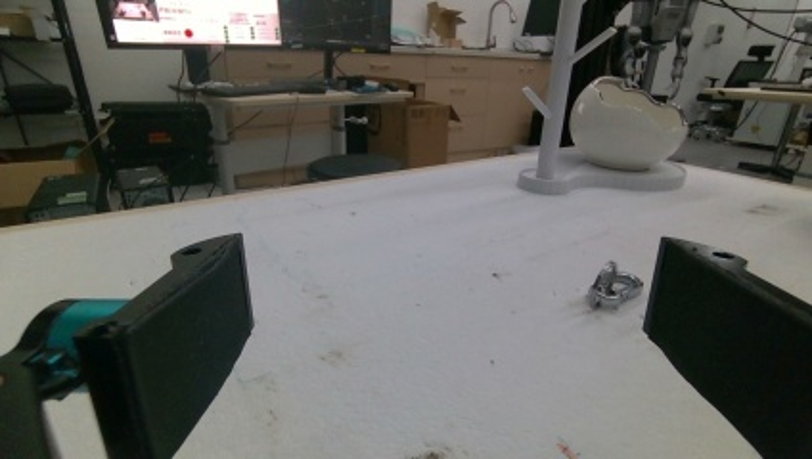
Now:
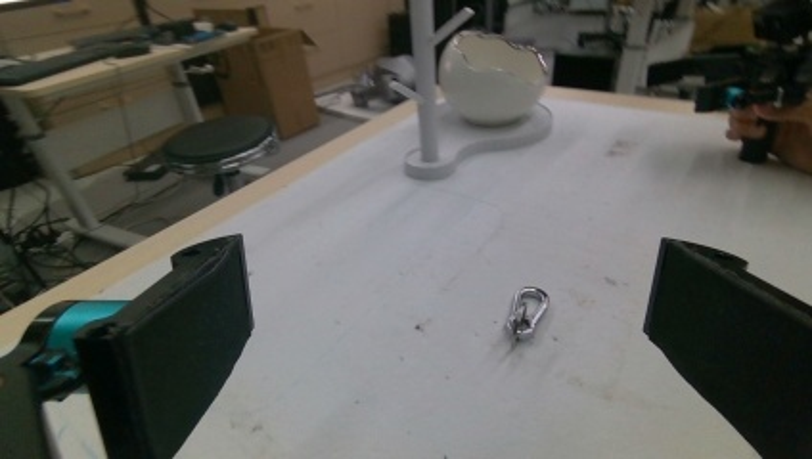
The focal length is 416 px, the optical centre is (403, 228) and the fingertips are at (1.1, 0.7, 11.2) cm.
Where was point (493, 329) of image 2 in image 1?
[573, 294]
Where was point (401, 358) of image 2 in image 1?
[470, 289]
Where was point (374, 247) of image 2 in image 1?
[470, 220]
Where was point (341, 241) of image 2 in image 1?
[441, 212]
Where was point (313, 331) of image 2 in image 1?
[394, 255]
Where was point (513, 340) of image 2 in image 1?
[592, 304]
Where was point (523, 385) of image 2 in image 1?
[595, 338]
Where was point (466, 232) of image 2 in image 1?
[565, 230]
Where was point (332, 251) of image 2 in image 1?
[430, 216]
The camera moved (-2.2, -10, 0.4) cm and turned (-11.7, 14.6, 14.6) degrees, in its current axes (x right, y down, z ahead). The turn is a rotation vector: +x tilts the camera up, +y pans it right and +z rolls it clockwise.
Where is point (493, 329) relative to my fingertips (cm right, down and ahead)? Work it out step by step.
Same point in image 1: (573, 294)
Lens distortion: small
Without the rotation = (573, 294) rotated by (11.7, -14.6, -14.6) degrees = (459, 179)
Disparity in y = 179 − 329 = -150 px
Pixels from centre = 179 − 228 = -49 px
Depth = (focal length × move down − pixels from centre × move ahead) / disparity = (416 × (-10) − (-49) × 0.4) / (-150) = (-4160 − (-19.6)) / (-150) = -4140.4 / (-150) = 27.6 cm
Right of the camera = (x − centre x) × depth / focal length = (493 − 403) × 27.6 / 416 = 6.0 cm
Down from the camera = (y − centre y) × depth / focal length = (329 − 228) × 27.6 / 416 = 6.7 cm
From the fingertips = (right, down, depth) − fingertips = (6.0, 6.7, 27.6) − (1.1, 0.7, 11.2) = (4.9, 6.0, 16.4) cm
If I closed now, would that point be between the fingertips? no
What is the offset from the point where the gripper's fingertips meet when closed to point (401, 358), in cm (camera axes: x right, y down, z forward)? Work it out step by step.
Same point in image 1: (470, 289)
Lens distortion: small
Without the rotation = (470, 289) rotated by (11.7, -14.6, -14.6) degrees = (366, 199)
Disparity in y = 199 − 358 = -159 px
Pixels from centre = 199 − 228 = -29 px
Depth = (focal length × move down − pixels from centre × move ahead) / disparity = (416 × (-10) − (-29) × 0.4) / (-159) = (-4160 − (-11.6)) / (-159) = -4148.4 / (-159) = 26.1 cm
Right of the camera = (x − centre x) × depth / focal length = (401 − 403) × 26.1 / 416 = -0.1 cm
Down from the camera = (y − centre y) × depth / focal length = (358 − 228) × 26.1 / 416 = 8.2 cm
From the fingertips = (right, down, depth) − fingertips = (-0.1, 8.2, 26.1) − (1.1, 0.7, 11.2) = (-1.2, 7.5, 14.9) cm
If I closed now, would that point be between the fingertips? no
